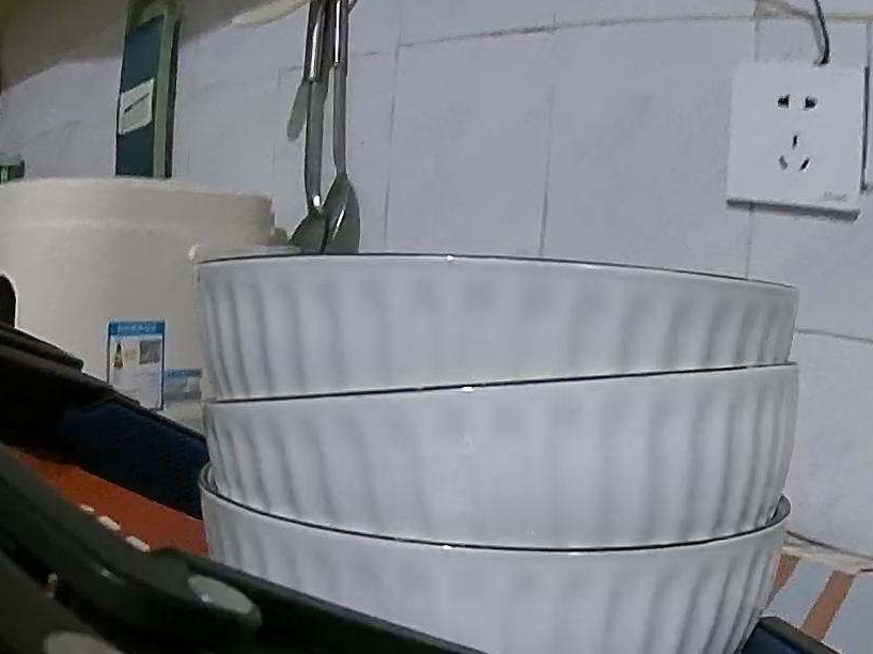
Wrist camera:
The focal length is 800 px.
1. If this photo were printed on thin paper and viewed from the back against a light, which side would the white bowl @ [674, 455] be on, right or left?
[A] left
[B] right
[A] left
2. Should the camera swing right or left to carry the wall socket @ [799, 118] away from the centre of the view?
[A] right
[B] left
[B] left
